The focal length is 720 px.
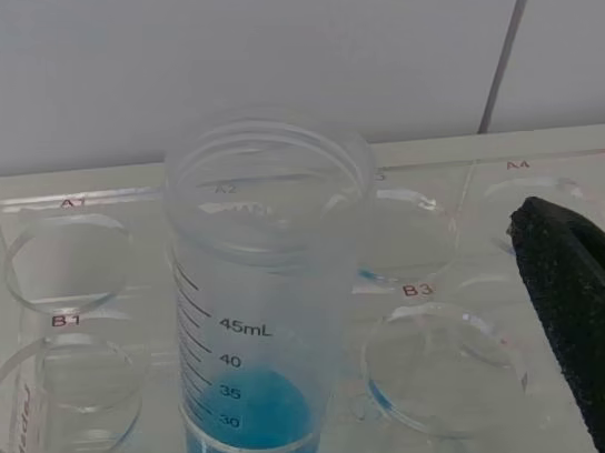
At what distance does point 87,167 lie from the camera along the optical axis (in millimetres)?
297

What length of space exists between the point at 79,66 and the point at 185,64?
4.1 centimetres

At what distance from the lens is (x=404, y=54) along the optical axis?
29.6 cm

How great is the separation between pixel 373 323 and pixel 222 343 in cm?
12.8

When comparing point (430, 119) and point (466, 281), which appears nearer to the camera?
point (466, 281)

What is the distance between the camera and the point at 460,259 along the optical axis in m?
0.260

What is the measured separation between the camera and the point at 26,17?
24.6 centimetres

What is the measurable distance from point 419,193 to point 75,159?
140 mm

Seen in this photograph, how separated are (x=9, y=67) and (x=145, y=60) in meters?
0.052

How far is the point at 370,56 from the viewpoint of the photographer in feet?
0.961

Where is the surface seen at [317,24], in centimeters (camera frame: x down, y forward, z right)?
(-7.6, 27.8, 0.4)

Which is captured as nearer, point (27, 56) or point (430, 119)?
point (27, 56)

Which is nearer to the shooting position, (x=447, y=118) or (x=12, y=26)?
(x=12, y=26)

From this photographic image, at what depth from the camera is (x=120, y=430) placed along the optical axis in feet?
0.692

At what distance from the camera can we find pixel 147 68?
273mm

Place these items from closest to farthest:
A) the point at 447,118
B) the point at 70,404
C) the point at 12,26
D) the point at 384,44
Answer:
the point at 70,404 → the point at 12,26 → the point at 384,44 → the point at 447,118

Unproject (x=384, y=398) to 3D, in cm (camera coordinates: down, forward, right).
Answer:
(5.2, 22.3, 2.3)

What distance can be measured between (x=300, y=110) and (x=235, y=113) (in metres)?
0.027

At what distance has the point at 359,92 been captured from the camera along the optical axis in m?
0.304

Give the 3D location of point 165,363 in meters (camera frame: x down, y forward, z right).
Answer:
(0.044, 0.227, -0.045)

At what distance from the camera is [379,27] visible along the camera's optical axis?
284mm

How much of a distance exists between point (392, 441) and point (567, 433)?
0.052 m

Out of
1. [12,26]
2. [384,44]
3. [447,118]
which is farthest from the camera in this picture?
[447,118]
